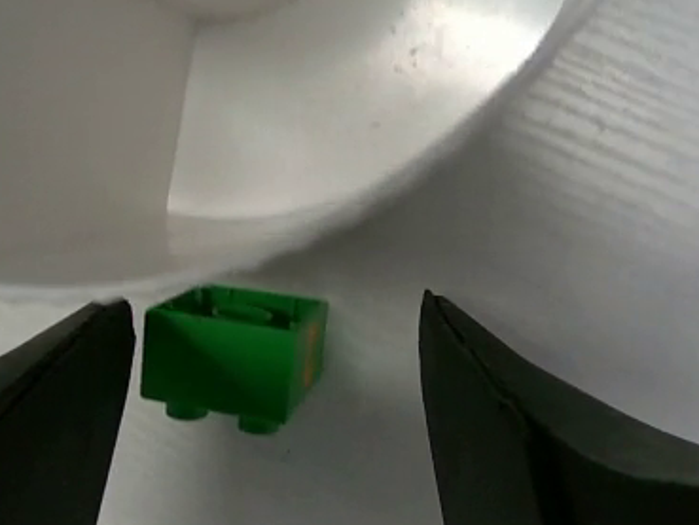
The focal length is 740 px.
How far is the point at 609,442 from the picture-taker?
0.081 meters

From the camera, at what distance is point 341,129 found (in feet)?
0.463

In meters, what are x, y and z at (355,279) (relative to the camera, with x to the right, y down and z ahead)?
(0.001, 0.004, 0.172)

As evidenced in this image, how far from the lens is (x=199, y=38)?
0.462ft

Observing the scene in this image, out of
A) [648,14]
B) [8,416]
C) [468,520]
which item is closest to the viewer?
[8,416]

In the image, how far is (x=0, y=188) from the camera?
0.307ft

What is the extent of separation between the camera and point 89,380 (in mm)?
120

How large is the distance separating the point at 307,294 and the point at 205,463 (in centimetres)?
5.1

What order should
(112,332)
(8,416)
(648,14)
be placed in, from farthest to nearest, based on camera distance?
(648,14) → (112,332) → (8,416)

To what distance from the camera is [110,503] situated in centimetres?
19.1

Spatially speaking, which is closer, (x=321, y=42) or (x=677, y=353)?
(x=321, y=42)

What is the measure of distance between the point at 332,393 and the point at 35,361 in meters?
0.085

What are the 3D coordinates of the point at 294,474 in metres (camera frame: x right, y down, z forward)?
(-0.014, 0.051, 0.181)

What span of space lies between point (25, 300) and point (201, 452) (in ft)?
0.363

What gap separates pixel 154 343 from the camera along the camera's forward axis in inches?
5.87

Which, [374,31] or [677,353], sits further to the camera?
[677,353]

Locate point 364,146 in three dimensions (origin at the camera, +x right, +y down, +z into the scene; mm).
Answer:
(3, -22, 141)

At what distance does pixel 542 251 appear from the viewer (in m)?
0.164

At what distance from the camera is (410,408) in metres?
0.174

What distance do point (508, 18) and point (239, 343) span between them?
8.0cm

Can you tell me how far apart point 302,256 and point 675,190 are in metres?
0.082

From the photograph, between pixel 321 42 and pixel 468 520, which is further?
pixel 321 42
